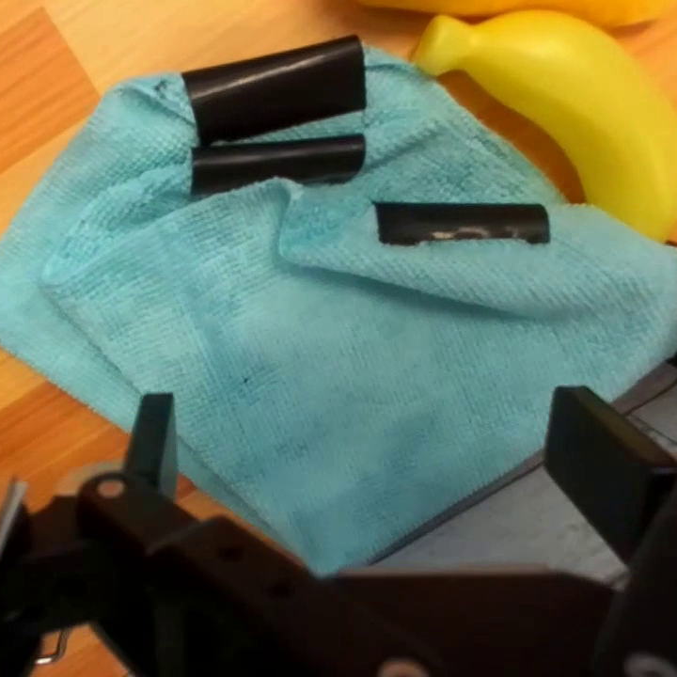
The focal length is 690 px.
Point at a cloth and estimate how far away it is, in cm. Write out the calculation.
Location: (363, 360)
Edge pixels: (201, 487), (468, 114)
Size in pixels = sqrt((468 - 201)^2 + (487 - 114)^2) = 459 px
True size: about 14.0 cm
Depth = focal length * true size / size in pixels = 690 * 14.0 / 459 = 21.0 cm
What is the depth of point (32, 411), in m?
0.234
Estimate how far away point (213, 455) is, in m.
0.217
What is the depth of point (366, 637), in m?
0.073
